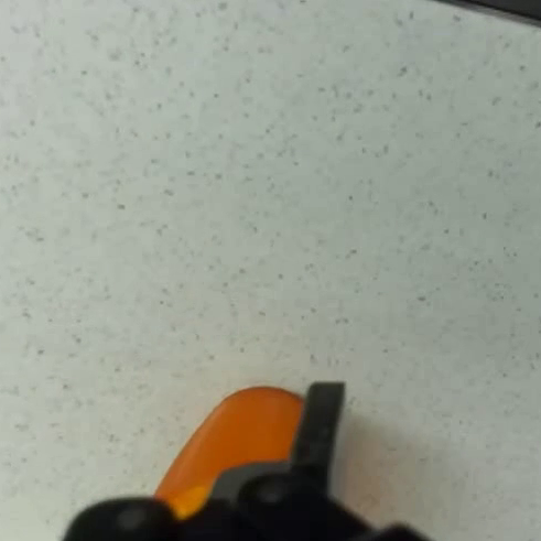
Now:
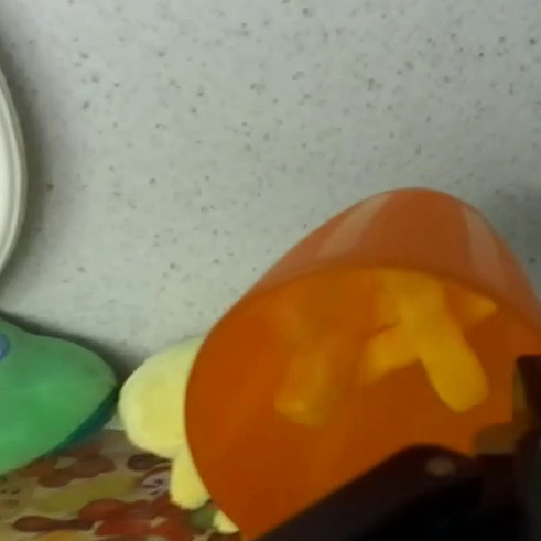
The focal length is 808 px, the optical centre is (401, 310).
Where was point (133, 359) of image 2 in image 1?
out of view
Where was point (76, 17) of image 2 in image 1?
out of view
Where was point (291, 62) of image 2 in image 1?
[50, 417]
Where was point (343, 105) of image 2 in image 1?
[88, 450]
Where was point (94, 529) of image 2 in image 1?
out of view
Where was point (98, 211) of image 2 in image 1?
out of view
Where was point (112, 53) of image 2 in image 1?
out of view
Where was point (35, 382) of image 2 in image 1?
out of view
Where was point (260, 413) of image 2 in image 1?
out of view
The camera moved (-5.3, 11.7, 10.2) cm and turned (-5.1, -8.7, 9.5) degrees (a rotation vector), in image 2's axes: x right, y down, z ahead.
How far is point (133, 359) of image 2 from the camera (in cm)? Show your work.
Same point in image 1: out of view, so can't triangulate
Depth ≈ 33.5 cm
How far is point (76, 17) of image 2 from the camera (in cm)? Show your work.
Same point in image 1: out of view, so can't triangulate
Depth ≈ 26.3 cm
